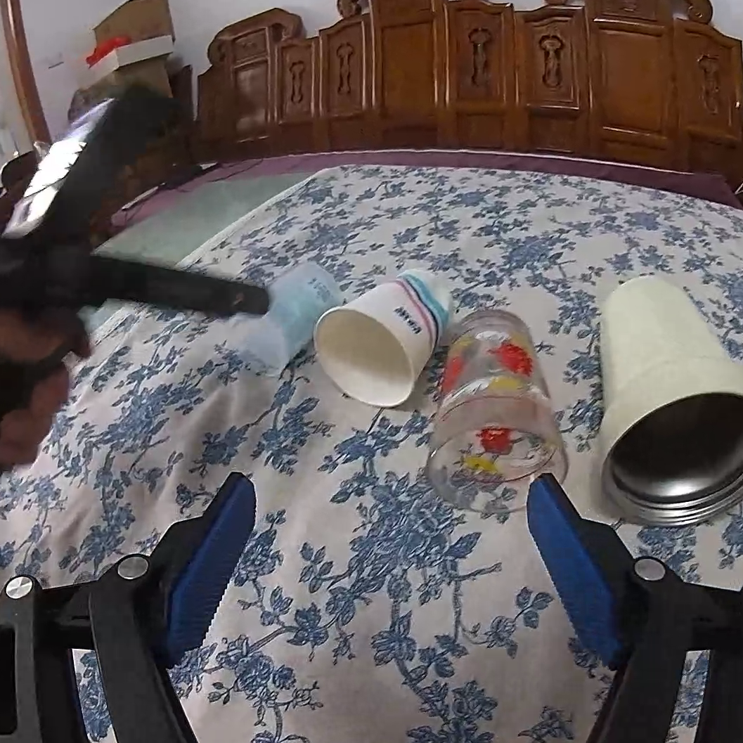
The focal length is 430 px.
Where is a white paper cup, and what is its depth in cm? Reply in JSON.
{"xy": [380, 346], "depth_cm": 25.6}
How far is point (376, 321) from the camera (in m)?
0.244
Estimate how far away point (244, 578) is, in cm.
19.6
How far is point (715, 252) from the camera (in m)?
0.380
